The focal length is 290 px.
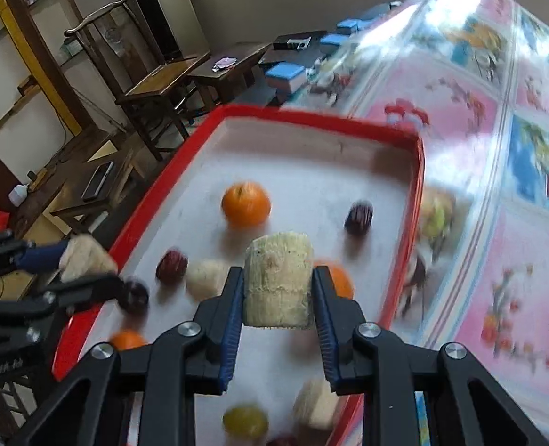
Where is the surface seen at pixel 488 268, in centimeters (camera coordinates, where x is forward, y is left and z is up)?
(16.1, -14.9, -3.5)

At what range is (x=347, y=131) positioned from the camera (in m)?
0.24

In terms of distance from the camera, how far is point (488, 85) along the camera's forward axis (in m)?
0.24

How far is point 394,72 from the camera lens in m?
0.27

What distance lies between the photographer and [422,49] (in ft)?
0.87

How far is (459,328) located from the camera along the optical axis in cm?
14.7

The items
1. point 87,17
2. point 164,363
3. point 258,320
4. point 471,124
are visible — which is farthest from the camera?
point 87,17

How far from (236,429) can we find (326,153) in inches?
8.86

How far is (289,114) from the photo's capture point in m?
0.25

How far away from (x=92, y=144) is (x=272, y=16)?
4.143ft

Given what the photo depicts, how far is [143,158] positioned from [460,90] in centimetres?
172.6

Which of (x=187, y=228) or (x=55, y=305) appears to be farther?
(x=187, y=228)

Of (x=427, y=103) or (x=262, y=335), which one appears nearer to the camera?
(x=262, y=335)

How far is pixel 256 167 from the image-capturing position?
0.26 m

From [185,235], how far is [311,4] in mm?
1469

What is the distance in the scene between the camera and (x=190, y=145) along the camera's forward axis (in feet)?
0.86

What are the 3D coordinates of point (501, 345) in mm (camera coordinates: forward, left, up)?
(130, -143, -81)

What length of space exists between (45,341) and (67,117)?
195.7 cm

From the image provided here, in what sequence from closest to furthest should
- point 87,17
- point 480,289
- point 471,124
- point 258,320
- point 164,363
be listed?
1. point 164,363
2. point 258,320
3. point 480,289
4. point 471,124
5. point 87,17

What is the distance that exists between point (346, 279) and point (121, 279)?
130 millimetres

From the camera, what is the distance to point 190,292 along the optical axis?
0.18 metres

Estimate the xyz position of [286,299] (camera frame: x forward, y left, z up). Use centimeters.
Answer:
(10.3, -0.4, -2.8)

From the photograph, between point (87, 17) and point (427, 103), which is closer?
point (427, 103)
